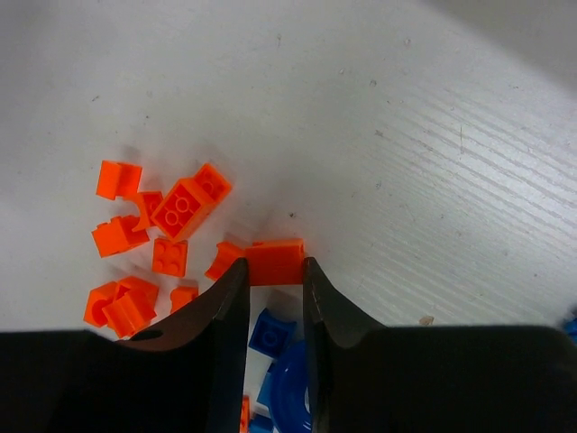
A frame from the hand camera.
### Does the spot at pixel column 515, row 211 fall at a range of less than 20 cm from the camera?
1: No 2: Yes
2

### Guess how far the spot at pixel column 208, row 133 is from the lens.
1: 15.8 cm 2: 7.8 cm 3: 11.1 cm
1

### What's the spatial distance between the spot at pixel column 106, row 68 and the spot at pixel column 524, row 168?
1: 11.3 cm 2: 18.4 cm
2

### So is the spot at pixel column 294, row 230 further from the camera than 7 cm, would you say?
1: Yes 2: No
1

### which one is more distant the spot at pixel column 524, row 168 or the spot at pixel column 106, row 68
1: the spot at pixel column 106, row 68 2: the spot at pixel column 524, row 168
1

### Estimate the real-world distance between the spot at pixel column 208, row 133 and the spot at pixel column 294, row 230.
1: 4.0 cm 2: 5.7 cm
2

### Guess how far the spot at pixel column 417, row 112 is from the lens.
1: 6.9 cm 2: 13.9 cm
2

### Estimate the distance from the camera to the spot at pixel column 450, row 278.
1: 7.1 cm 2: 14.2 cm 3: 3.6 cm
2

